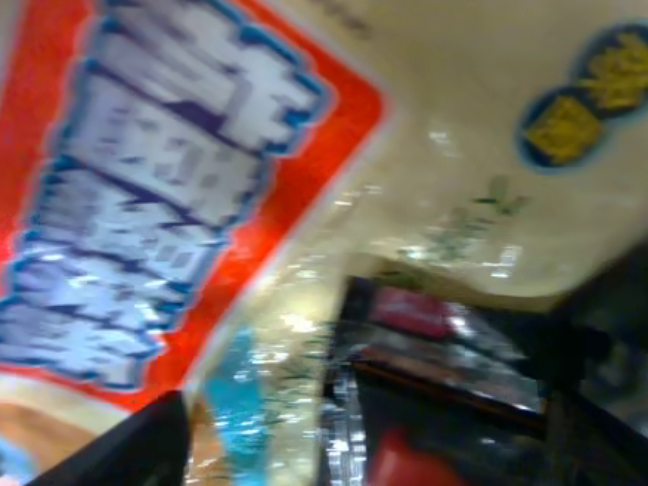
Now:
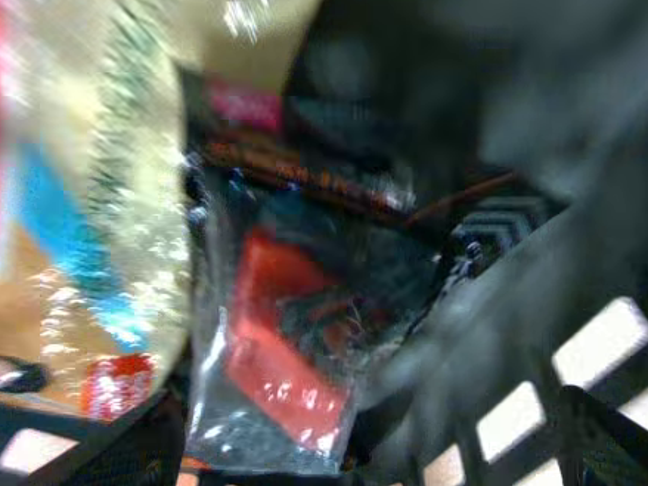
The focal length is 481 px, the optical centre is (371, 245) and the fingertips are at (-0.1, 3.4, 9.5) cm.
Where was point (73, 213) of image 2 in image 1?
[256, 397]
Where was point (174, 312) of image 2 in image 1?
out of view
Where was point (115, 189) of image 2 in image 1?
[303, 383]
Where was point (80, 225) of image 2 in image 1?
[258, 409]
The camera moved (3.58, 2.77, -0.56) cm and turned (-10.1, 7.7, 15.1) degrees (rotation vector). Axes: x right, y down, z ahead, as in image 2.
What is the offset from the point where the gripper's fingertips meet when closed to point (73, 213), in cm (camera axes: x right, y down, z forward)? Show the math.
Match in image 1: (256, 397)
Lens distortion: small
Corrected for the turn = (256, 397) rotated by (10.1, -7.7, -15.1) degrees = (225, 345)
Disparity in x = 225 - 73 = 152 px
Pixels from centre = 225 - 371 = -146 px
Depth = (focal length × move right - pixels from centre × move ahead) / disparity = (481 × 3.58 - (-146) × (-0.56)) / 152 = (1721.98 - 81.76) / 152 = 1640.22 / 152 = 10.8 cm
Right of the camera = (x - centre x) × depth / focal length = (73 - 371) × 10.8 / 481 = -6.7 cm
Down from the camera = (y - centre y) × depth / focal length = (213 - 245) × 10.8 / 481 = -0.7 cm
From the fingertips = (right, down, depth) - fingertips = (-6.7, -0.7, 10.8) - (-0.1, 3.4, 9.5) = (-6.6, -4.1, 1.3) cm
Between the fingers? no
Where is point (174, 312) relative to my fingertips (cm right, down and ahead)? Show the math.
Match in image 1: out of view, so can't triangulate
Depth by eye ≈ 13.2 cm
Right of the camera = (x - centre x) × depth / focal length = (174 - 371) × 13.2 / 481 = -5.4 cm
Down from the camera = (y - centre y) × depth / focal length = (312 - 245) × 13.2 / 481 = 1.8 cm
From the fingertips = (right, down, depth) - fingertips = (-5.4, 1.8, 13.2) - (-0.1, 3.4, 9.5) = (-5.3, -1.6, 3.7) cm
Between the fingers? no
